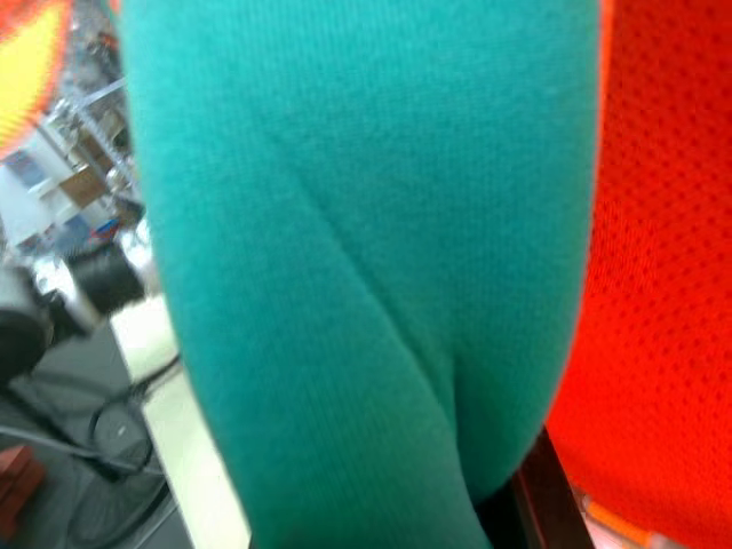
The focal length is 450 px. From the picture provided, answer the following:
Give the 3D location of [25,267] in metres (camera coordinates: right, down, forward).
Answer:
(-0.251, -0.005, 0.335)

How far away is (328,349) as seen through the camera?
0.05m

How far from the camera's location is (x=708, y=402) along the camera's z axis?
158 millimetres

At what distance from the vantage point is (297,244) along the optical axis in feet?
0.15

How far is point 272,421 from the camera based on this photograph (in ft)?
0.16

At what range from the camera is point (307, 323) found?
4.7 centimetres

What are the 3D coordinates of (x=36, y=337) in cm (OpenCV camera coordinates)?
(-22.9, 4.5, 31.5)

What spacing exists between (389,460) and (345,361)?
12 millimetres

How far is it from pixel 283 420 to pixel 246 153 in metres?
0.03

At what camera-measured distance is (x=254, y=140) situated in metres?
0.05

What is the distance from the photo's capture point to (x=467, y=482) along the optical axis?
0.06 m

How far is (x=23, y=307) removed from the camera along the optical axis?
0.31 metres

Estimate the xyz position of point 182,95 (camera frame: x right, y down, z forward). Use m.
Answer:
(-0.019, -0.019, 0.048)

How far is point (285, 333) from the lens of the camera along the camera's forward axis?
0.156ft

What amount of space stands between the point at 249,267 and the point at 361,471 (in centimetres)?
2.6

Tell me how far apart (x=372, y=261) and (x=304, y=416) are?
0.02 meters
